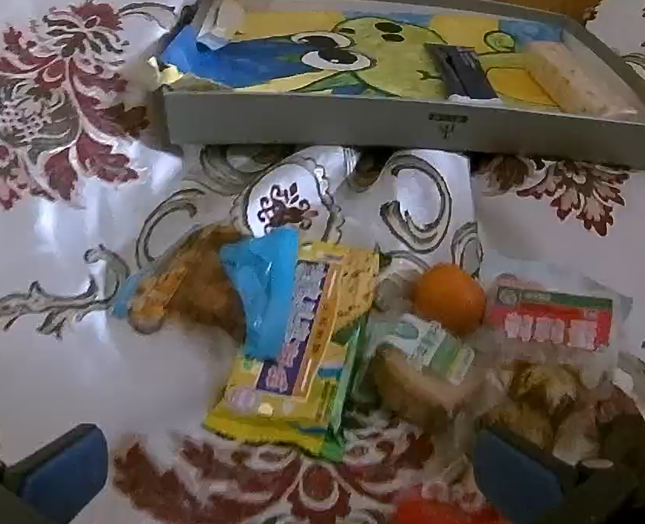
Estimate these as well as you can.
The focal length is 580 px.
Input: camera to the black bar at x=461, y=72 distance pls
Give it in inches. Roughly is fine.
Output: I'd estimate 17 in.
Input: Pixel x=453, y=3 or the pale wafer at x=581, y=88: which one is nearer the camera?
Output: Pretty sure it's the pale wafer at x=581, y=88.
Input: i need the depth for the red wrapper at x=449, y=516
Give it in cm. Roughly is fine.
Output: About 19 cm.
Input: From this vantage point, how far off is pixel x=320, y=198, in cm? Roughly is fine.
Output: The camera is 34 cm from pixel x=320, y=198.
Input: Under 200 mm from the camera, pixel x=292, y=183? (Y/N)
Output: N
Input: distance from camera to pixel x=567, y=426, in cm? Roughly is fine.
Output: Its depth is about 22 cm.
